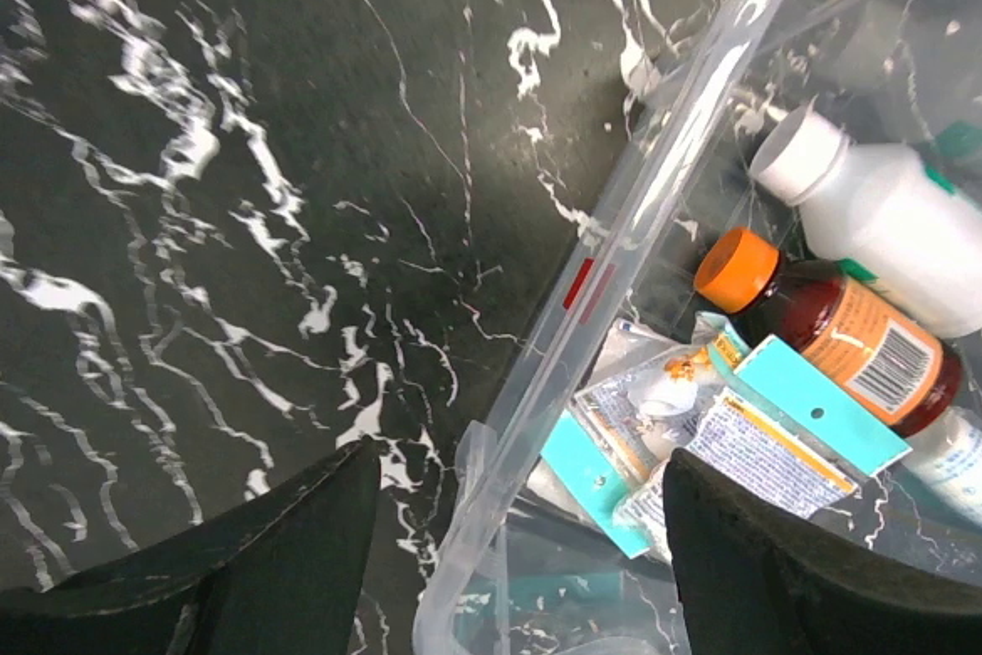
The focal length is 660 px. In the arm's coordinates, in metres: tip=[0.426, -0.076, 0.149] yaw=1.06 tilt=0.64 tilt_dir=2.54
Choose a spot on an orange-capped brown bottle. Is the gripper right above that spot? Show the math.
Orange-capped brown bottle: at (840, 328)
Going straight down, the gripper lands at: (515, 447)
Error right in the picture ≈ 0.117 m
Error up in the picture ≈ 0.015 m
Picture right, in the arm's axes = (cos(yaw), sin(yaw)) = (cos(1.06), sin(1.06)) = (0.489, 0.872)
Picture up, in the arm's axes = (-sin(yaw), cos(yaw)) = (-0.872, 0.489)
Move = error right × picture right + error up × picture up = 0.117 × (0.489, 0.872) + 0.015 × (-0.872, 0.489) = (0.044, 0.109) m
New position = tip + move = (0.426, -0.076) + (0.044, 0.109) = (0.470, 0.033) m
Distance to move = √(0.044² + 0.109²) = 0.118 m
Lined up (within 0.02 m)? 0.118 ≥ 0.02, so no
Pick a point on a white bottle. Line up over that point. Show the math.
White bottle: at (915, 220)
Going straight down, the gripper lands at: (515, 447)
Error right in the picture ≈ 0.140 m
Error up in the picture ≈ 0.052 m
Picture right, in the arm's axes = (cos(yaw), sin(yaw)) = (cos(1.06), sin(1.06)) = (0.489, 0.872)
Picture up, in the arm's axes = (-sin(yaw), cos(yaw)) = (-0.872, 0.489)
Move = error right × picture right + error up × picture up = 0.140 × (0.489, 0.872) + 0.052 × (-0.872, 0.489) = (0.023, 0.148) m
New position = tip + move = (0.426, -0.076) + (0.023, 0.148) = (0.449, 0.072) m
Distance to move = √(0.023² + 0.148²) = 0.150 m
Lined up before the move (within 0.02 m)? 0.150 ≥ 0.02, so no
